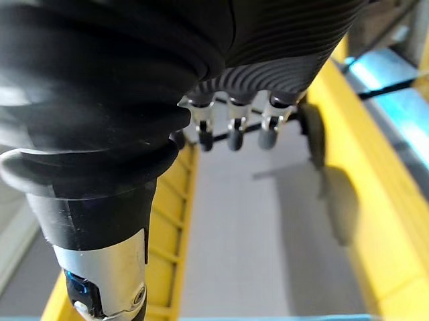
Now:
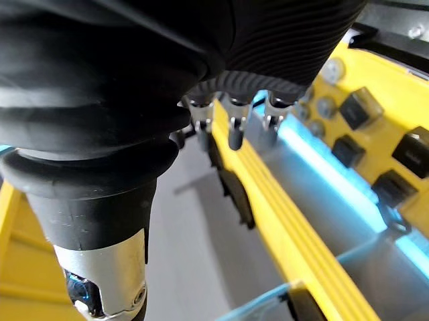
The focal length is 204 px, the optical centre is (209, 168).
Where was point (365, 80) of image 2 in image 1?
out of view
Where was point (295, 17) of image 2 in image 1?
on the gripper
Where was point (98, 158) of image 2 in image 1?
on the gripper
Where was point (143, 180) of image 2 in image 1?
on the gripper
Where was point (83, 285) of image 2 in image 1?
on the gripper
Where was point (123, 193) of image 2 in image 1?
on the gripper
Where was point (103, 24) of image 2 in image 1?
on the gripper
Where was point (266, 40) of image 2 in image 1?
on the gripper
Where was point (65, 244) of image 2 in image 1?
on the gripper
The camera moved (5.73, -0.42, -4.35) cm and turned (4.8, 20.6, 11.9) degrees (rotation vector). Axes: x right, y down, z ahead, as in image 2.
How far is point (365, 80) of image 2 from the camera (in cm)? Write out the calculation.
Match in image 1: out of view, so can't triangulate
Depth by eye ≈ 60.3 cm
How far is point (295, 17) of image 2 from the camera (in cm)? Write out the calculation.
Match in image 1: it moves with the camera, so can't triangulate
Depth by eye ≈ 6.2 cm
